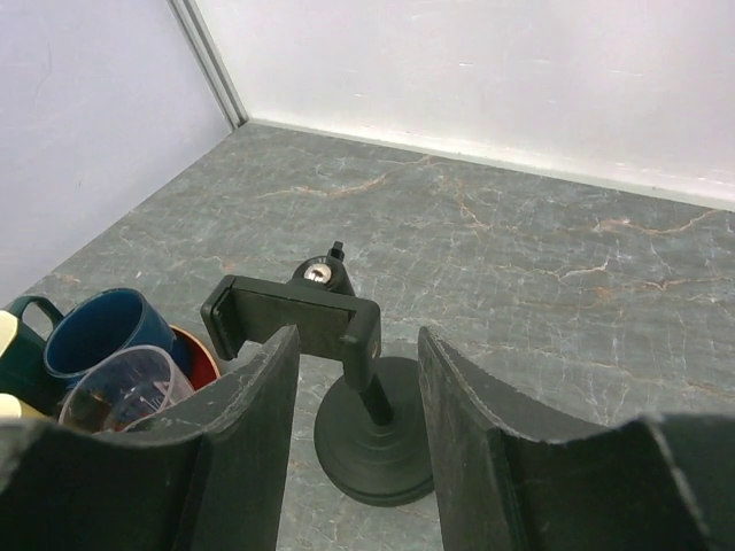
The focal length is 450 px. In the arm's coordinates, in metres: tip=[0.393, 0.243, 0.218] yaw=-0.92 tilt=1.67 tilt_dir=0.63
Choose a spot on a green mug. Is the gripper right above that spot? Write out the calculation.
Green mug: at (24, 378)
Spot straight below the gripper: (431, 530)
Gap right in the image: about -0.290 m
Gap up in the image: about 0.099 m
Image right, in the arm's axes = (cos(yaw), sin(yaw)) = (cos(-0.92), sin(-0.92)) = (0.606, -0.796)
Image up, in the arm's axes = (-sin(yaw), cos(yaw)) = (0.796, 0.606)
Move = gap right * image right + gap up * image up = -0.290 * (0.606, -0.796) + 0.099 * (0.796, 0.606) = (-0.097, 0.291) m
New position = tip + move = (0.393, 0.243) + (-0.097, 0.291) = (0.296, 0.534) m
Length of the move = sqrt((-0.097)^2 + 0.291^2) = 0.307 m
Lined up (within 0.02 m)? 0.307 >= 0.02, so no
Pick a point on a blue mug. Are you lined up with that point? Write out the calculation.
Blue mug: at (116, 320)
Spot straight below the gripper: (431, 530)
Gap right in the image: about -0.260 m
Gap up in the image: about 0.172 m
Image right, in the arm's axes = (cos(yaw), sin(yaw)) = (cos(-0.92), sin(-0.92)) = (0.606, -0.796)
Image up, in the arm's axes = (-sin(yaw), cos(yaw)) = (0.796, 0.606)
Move = gap right * image right + gap up * image up = -0.260 * (0.606, -0.796) + 0.172 * (0.796, 0.606) = (-0.021, 0.311) m
New position = tip + move = (0.393, 0.243) + (-0.021, 0.311) = (0.372, 0.554) m
Length of the move = sqrt((-0.021)^2 + 0.311^2) = 0.312 m
Lined up (within 0.02 m)? 0.312 >= 0.02, so no
